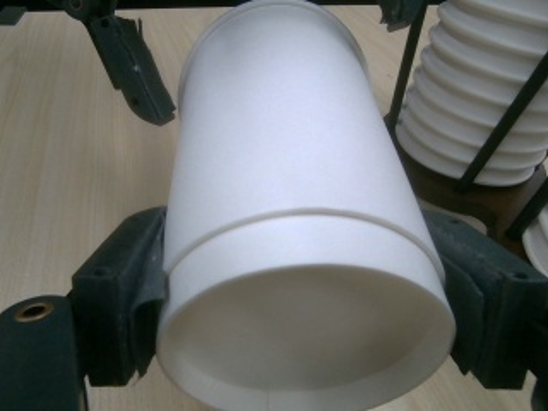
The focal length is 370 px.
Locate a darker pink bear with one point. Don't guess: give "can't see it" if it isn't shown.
can't see it

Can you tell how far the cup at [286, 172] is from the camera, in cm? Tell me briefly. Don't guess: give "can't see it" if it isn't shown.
6.5 centimetres.

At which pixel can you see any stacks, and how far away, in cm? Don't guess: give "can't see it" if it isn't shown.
[490, 103], 18.9 centimetres

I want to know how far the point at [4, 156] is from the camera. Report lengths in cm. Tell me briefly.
Estimated at 22.1 centimetres.

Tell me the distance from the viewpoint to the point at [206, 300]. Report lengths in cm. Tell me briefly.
Roughly 6.2 centimetres from the viewpoint.

